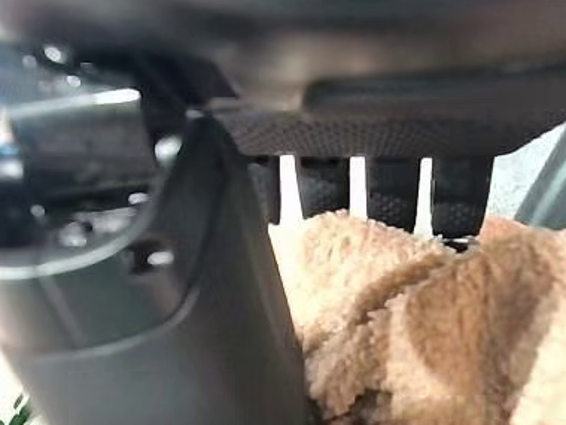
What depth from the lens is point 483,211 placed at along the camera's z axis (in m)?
0.121

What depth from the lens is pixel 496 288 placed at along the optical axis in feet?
0.310

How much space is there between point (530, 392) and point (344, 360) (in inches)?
1.50

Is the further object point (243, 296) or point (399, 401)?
point (399, 401)

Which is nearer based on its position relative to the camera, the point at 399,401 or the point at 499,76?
the point at 499,76

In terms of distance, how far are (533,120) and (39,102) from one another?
6.2 cm

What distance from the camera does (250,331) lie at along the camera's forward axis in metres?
0.061

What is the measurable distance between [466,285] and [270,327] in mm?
53

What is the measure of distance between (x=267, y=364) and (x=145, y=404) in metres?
0.017

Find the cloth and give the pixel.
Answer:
(533, 343)

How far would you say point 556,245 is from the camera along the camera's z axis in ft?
0.317

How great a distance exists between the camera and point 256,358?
0.204 ft

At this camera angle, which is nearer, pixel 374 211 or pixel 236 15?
pixel 236 15

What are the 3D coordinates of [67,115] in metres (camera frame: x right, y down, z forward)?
(-0.023, -0.010, 0.054)

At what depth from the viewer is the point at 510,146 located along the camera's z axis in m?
0.080

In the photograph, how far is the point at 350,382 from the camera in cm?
8.8

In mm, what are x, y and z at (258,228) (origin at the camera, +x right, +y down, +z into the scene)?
(-3, 3, 65)

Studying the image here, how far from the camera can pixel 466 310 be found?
93mm
